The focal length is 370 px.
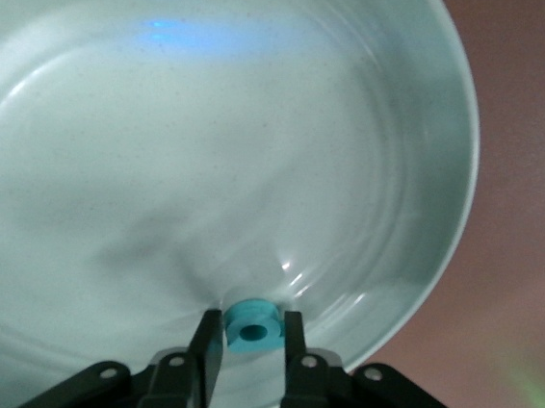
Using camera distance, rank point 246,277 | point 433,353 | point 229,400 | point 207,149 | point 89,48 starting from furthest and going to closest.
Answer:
1. point 433,353
2. point 229,400
3. point 246,277
4. point 207,149
5. point 89,48

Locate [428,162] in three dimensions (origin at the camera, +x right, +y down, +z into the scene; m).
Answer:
(0.053, -0.014, 0.125)

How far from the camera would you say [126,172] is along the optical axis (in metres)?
0.118

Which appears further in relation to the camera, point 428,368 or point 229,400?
point 428,368

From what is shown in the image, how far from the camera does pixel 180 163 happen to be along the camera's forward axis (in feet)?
0.394

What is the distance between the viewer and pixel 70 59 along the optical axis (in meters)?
0.098

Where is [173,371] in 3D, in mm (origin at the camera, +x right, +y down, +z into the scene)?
(-30, 51, 114)

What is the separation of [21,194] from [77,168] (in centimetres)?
1.9

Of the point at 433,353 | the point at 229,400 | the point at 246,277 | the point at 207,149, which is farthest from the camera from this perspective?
the point at 433,353

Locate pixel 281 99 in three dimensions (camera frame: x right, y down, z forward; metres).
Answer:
(0.003, -0.032, 0.115)

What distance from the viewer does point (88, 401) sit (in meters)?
0.100

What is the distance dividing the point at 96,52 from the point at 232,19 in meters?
0.037

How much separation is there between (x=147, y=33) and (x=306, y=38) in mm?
44

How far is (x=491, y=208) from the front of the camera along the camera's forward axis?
164mm

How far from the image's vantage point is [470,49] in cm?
12.1

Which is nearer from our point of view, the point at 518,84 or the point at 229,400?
the point at 518,84

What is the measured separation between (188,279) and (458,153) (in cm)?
10.7

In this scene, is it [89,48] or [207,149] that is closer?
[89,48]

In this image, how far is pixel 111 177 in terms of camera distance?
11.8 centimetres

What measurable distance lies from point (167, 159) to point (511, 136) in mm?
131

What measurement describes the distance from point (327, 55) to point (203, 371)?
109 mm

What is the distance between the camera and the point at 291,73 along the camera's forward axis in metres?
0.111

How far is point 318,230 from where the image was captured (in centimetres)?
14.5
